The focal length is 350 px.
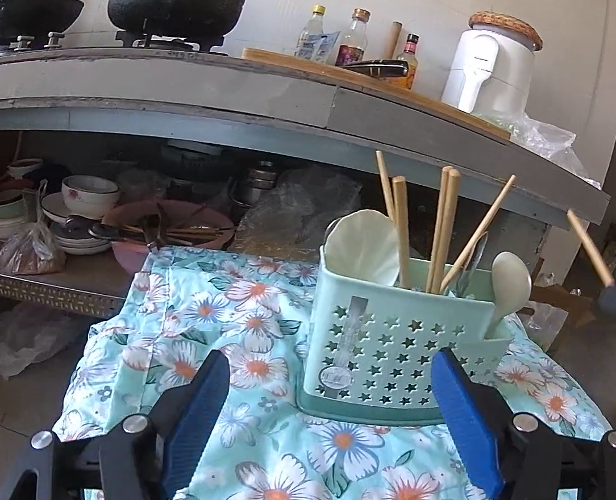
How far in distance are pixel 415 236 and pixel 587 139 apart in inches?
39.52

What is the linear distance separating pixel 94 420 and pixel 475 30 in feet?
3.460

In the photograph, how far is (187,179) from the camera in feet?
2.685

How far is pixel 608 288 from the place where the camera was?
0.525 feet

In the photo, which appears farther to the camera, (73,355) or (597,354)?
(597,354)

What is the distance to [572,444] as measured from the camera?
6.2cm

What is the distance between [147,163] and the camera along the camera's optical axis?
809 mm

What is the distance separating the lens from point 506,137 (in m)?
0.498

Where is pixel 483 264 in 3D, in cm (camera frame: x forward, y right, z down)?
(61.9, 34.1, 2.6)

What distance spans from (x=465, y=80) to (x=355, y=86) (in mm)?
494

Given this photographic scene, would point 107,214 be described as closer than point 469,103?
Yes

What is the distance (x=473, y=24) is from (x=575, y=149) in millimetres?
747

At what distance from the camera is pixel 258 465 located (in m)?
0.227

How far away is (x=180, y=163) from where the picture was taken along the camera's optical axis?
789 millimetres

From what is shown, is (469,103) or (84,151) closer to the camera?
(469,103)

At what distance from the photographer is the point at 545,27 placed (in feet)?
2.802

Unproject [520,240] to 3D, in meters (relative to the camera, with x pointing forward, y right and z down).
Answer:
(0.588, 0.410, -0.024)
